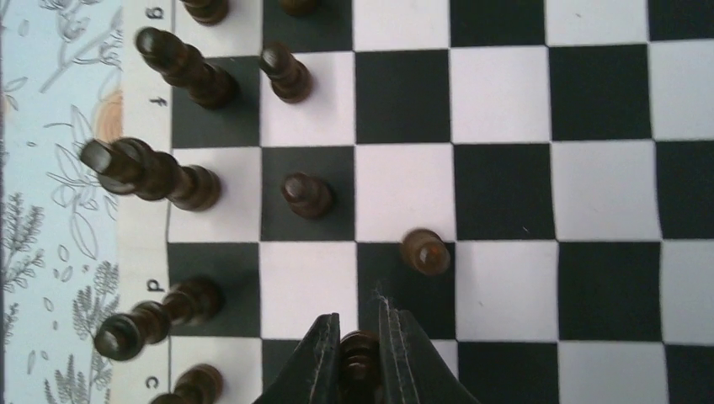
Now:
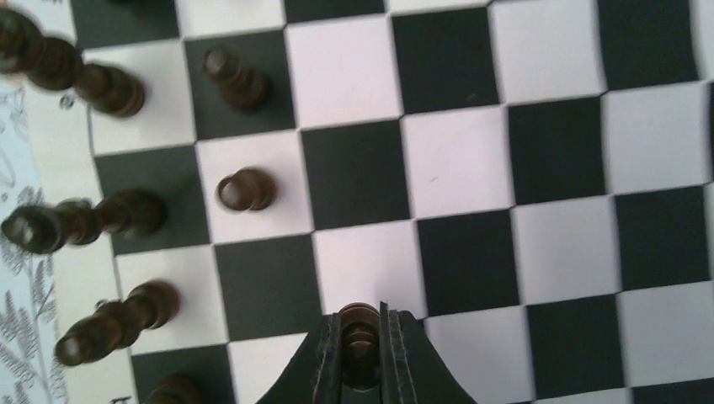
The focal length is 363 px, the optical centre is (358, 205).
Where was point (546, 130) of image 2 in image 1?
[598, 269]
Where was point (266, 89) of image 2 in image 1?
[331, 201]
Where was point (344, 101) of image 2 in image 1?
[402, 220]
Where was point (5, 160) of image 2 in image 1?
[93, 235]
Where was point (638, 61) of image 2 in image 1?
[698, 212]
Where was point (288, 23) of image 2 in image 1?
[358, 142]
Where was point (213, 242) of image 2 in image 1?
[262, 337]
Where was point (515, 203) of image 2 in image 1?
[559, 337]
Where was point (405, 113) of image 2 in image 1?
[459, 237]
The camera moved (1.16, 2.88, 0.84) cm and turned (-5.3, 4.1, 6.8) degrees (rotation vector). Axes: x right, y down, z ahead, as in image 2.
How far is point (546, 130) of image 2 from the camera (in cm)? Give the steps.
Match in image 1: (598, 269)
Lens distortion: small
Without the rotation = (598, 269) rotated by (5.3, -4.1, -6.8) degrees = (564, 207)
Disparity in y = 207 - 130 = 77 px
Pixels from centre = 207 - 205 = 2 px
Depth = (focal length * move down - pixels from centre * move ahead) / disparity = (363 * 2.88 - 2 * 0.84) / 77 = (1045.44 - 1.68) / 77 = 1043.76 / 77 = 13.6 cm
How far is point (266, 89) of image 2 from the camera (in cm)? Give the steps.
Match in image 1: (331, 201)
Lens distortion: small
Without the rotation = (331, 201) rotated by (5.3, -4.1, -6.8) degrees = (302, 172)
Disparity in y = 172 - 89 = 83 px
Pixels from centre = 172 - 205 = -33 px
Depth = (focal length * move down - pixels from centre * move ahead) / disparity = (363 * 2.88 - (-33) * 0.84) / 83 = (1045.44 - (-27.72)) / 83 = 1073.16 / 83 = 12.9 cm
